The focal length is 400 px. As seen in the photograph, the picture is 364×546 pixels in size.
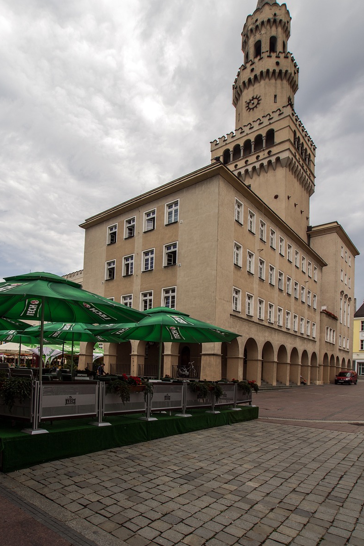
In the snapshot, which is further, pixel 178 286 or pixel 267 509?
pixel 178 286

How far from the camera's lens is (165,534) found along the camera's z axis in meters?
4.02

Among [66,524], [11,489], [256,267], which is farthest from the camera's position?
[256,267]

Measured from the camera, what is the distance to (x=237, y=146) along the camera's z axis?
42480 millimetres

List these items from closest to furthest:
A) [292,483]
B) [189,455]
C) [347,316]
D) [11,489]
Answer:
[11,489] < [292,483] < [189,455] < [347,316]

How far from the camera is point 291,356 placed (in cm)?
3623

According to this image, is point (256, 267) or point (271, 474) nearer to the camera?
point (271, 474)

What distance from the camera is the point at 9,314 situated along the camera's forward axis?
9.10 m

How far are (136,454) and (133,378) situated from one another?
1732 millimetres

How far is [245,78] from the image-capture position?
43255 mm

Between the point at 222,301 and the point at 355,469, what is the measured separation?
17.2m

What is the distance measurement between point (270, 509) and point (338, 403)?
17173 millimetres

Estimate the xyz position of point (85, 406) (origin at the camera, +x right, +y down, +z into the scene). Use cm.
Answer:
(-171, 237, 713)

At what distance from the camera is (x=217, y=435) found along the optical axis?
9.18m

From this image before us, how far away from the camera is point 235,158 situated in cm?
4285

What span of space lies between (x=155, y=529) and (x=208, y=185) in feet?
75.1

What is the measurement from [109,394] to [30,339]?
12.3 meters

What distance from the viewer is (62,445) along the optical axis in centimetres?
630

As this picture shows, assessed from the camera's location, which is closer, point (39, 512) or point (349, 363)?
point (39, 512)

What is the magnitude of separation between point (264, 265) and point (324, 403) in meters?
12.6

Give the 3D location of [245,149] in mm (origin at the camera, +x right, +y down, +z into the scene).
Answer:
(6711, -13022, 41812)

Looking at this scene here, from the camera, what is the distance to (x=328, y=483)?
19.6 ft

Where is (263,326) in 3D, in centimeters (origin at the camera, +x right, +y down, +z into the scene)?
(581, 384, 2880)
